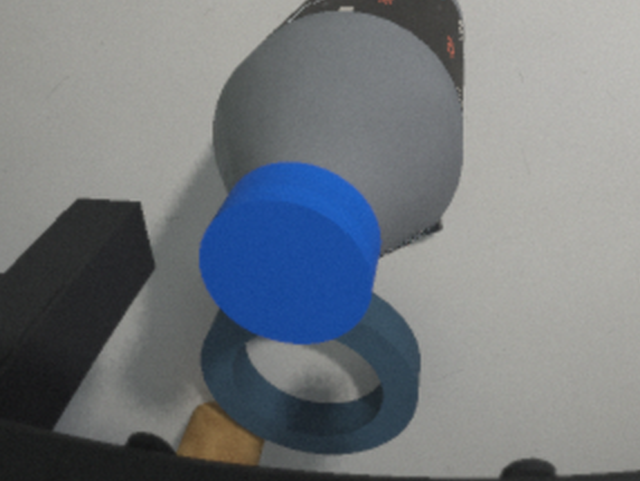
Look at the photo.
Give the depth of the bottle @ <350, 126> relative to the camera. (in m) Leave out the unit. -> 0.118
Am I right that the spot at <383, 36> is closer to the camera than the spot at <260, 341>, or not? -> yep
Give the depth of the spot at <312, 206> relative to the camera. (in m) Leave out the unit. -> 0.099
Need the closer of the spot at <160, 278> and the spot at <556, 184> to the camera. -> spot at <556, 184>
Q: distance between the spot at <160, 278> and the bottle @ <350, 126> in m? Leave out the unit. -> 0.232
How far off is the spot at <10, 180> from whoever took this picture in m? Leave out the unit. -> 0.316
